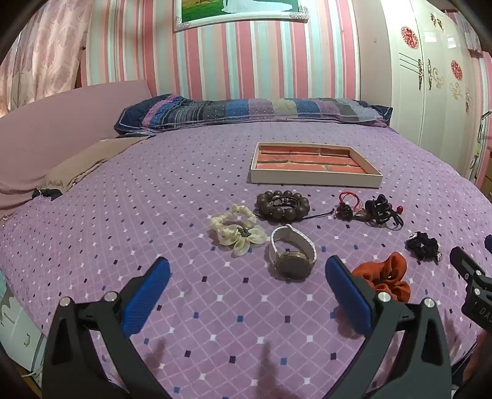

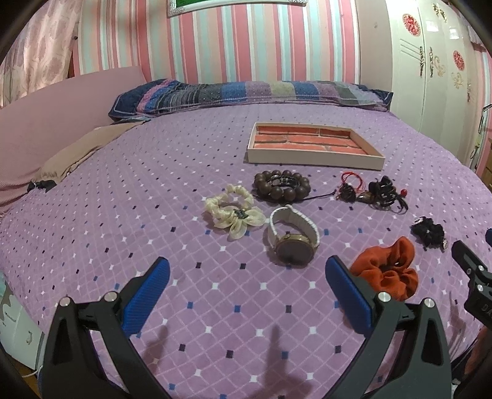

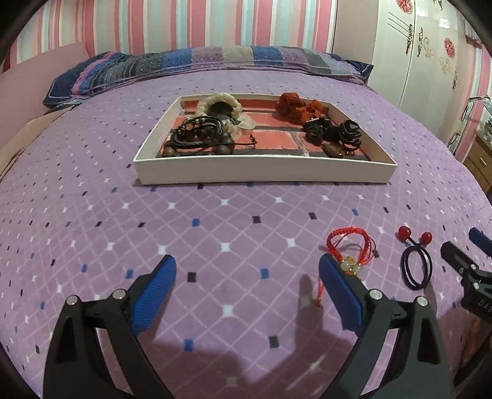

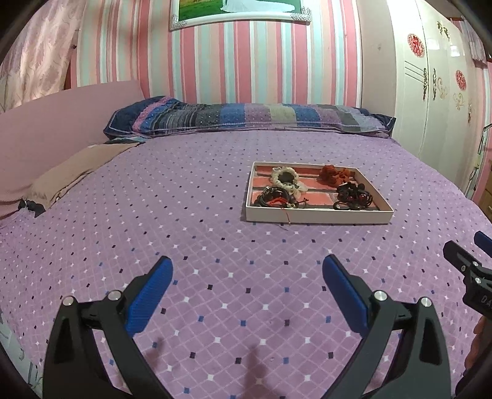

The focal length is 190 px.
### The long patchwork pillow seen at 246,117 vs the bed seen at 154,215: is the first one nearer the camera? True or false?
false

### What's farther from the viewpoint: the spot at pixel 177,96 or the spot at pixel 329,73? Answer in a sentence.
My answer is the spot at pixel 177,96.

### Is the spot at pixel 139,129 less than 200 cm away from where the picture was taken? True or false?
true

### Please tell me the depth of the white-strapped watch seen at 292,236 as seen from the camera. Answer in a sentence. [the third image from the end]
I'd say 19.3 cm.

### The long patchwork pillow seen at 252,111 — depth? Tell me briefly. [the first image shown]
About 117.5 cm from the camera.

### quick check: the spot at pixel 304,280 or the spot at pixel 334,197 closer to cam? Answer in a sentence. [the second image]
The spot at pixel 304,280 is the nearer one.

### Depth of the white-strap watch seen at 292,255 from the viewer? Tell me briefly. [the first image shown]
Somewhere near 20.7 cm.

